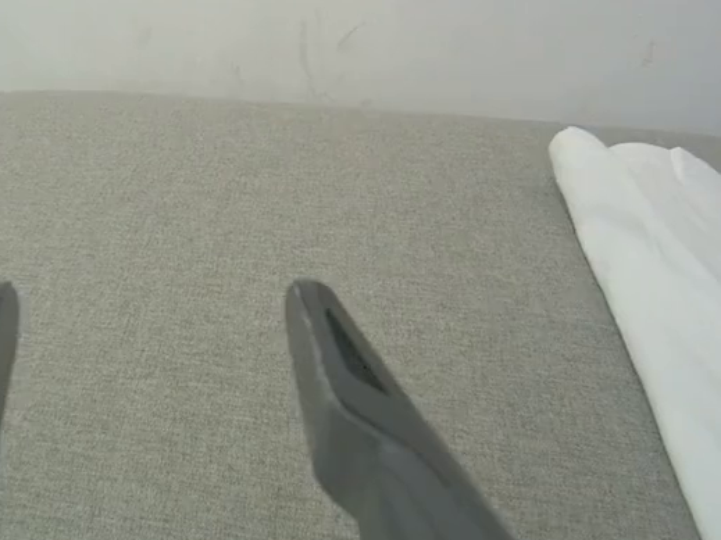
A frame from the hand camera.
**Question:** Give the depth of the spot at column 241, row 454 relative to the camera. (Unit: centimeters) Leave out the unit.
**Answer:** 23.6

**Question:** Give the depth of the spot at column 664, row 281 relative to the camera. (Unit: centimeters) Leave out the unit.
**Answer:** 30.5

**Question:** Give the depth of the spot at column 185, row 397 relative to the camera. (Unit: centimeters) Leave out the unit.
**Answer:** 25.1

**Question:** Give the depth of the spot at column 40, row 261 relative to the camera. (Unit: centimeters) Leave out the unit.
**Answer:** 29.9

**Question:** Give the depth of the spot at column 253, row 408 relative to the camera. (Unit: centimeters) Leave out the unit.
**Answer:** 25.0

